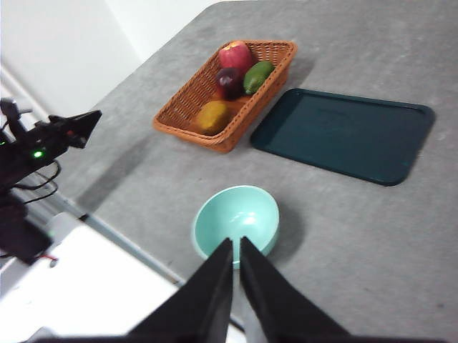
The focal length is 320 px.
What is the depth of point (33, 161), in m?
0.507
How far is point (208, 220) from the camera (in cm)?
46.3
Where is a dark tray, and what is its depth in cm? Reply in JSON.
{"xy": [343, 134], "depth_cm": 53.4}
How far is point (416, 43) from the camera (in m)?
0.625
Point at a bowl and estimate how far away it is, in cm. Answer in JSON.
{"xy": [236, 219], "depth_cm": 48.2}
